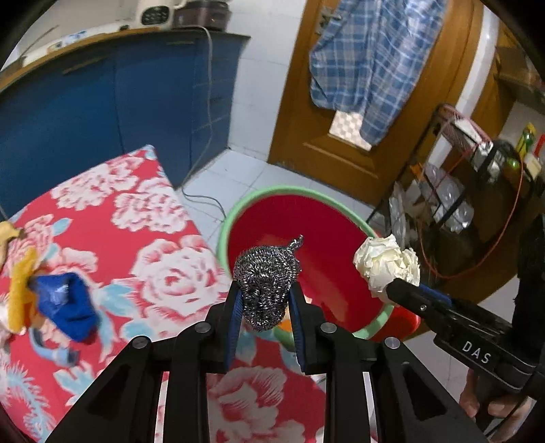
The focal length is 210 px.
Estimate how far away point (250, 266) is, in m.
0.121
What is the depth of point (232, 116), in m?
1.161
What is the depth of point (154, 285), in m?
0.176
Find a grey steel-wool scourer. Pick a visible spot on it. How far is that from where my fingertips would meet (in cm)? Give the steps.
Where the fingertips would meet: at (267, 288), depth ~ 13.1 cm
Grey steel-wool scourer: at (265, 273), depth ~ 12.1 cm
Ahead = object depth - fingertip depth = 12.1 - 13.1 = -1.0 cm
Right of the fingertips ~ -0.1 cm
Down from the fingertips ~ -1.2 cm
Total distance = sqrt(ahead**2 + right**2 + down**2) = sqrt((-1.0)**2 + (-0.1)**2 + (-1.2)**2) = 1.6 cm
